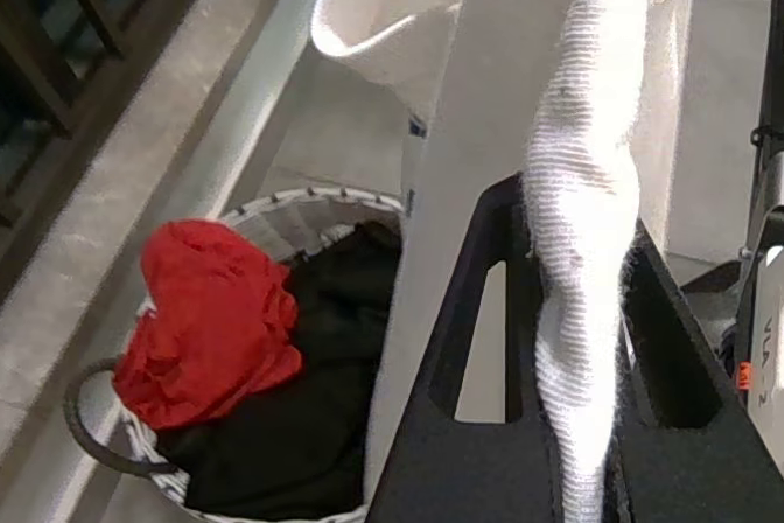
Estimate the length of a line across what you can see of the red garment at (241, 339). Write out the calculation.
Actual size ≈ 15.9 cm
Edge pixels: (142, 316), (298, 353)
Size in pixels = √((298 − 142)² + (353 − 316)²) = 160 px
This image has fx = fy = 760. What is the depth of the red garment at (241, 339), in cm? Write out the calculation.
Depth = focal length × actual size / size in pixels = 760 × 15.9 / 160 = 75.5 cm
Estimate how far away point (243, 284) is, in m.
0.717
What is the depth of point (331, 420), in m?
0.707
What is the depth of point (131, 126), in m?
0.916
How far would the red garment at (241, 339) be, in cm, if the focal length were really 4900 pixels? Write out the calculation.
Depth = focal length × actual size / size in pixels = 4900 × 15.9 / 160 = 486.9 cm
